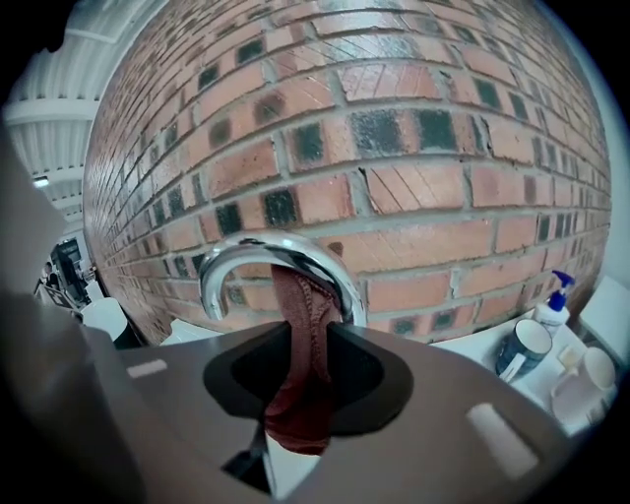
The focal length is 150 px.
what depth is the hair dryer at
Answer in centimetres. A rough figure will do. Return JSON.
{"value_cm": null}

